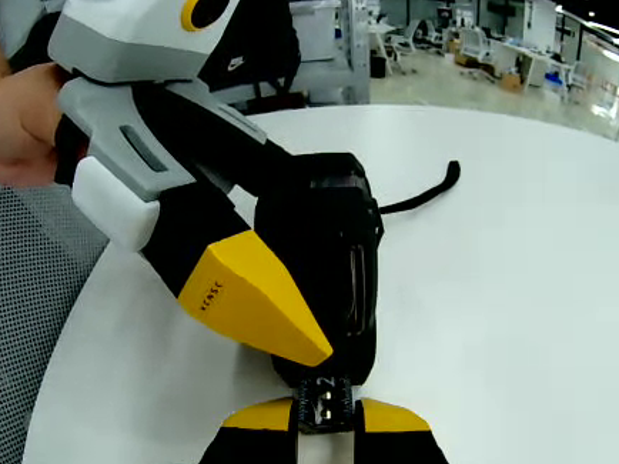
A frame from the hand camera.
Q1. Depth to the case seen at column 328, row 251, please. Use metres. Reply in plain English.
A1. The z-distance from the camera to the case seen at column 328, row 251 is 0.108 metres.

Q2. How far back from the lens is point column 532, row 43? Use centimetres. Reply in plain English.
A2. From the viewpoint of this photo, point column 532, row 43 is 324.9 centimetres away.

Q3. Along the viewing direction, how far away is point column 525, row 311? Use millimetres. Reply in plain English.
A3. Relative to the camera, point column 525, row 311 sits at a depth of 145 millimetres.

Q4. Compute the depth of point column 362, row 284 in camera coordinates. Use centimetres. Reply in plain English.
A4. In camera coordinates, point column 362, row 284 has a depth of 10.8 centimetres.

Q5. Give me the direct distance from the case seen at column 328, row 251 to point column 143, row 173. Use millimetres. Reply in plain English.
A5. Measured point to point, the case seen at column 328, row 251 and point column 143, row 173 are 68 millimetres apart.

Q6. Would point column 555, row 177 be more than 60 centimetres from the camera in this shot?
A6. No

